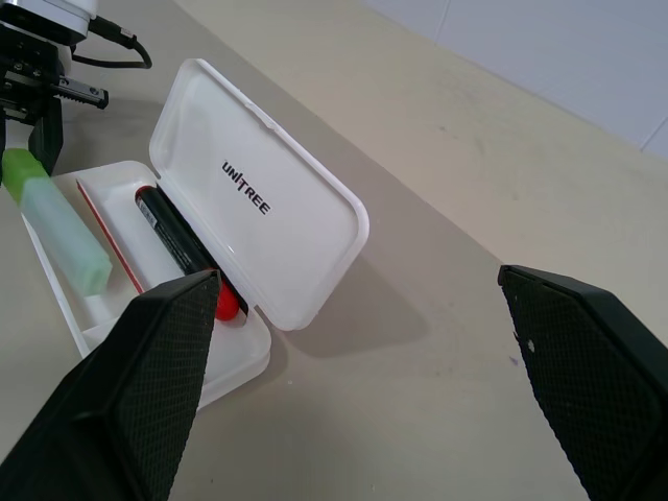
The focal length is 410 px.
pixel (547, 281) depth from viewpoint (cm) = 8.3
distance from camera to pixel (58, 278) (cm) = 25.6
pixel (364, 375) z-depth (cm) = 25.8
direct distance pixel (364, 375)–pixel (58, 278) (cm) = 20.1
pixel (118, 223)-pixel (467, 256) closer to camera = pixel (118, 223)
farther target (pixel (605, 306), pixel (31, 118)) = pixel (31, 118)
